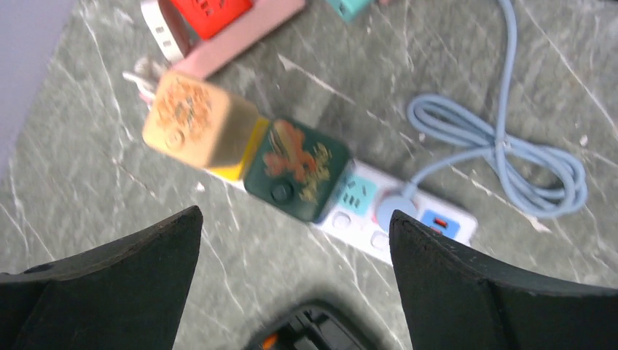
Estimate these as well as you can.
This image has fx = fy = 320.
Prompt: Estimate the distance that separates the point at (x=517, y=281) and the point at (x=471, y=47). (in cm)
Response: 30

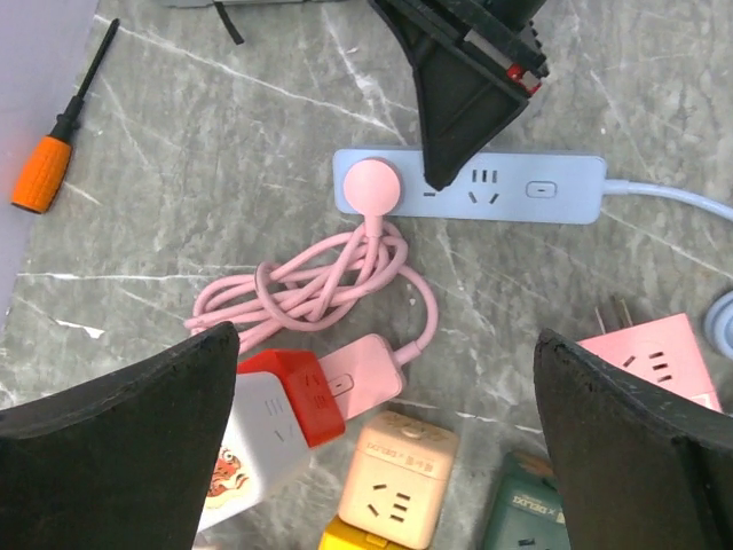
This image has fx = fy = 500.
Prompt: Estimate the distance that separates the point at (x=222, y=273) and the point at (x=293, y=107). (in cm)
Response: 14

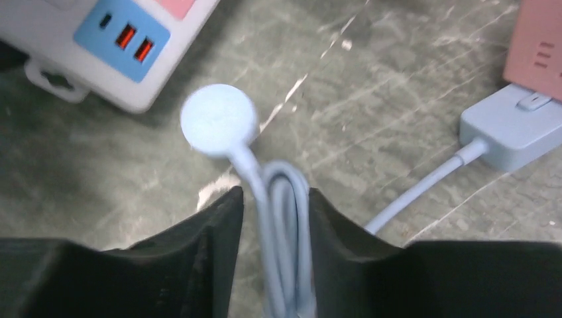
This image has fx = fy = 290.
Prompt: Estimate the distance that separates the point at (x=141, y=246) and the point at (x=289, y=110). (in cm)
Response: 14

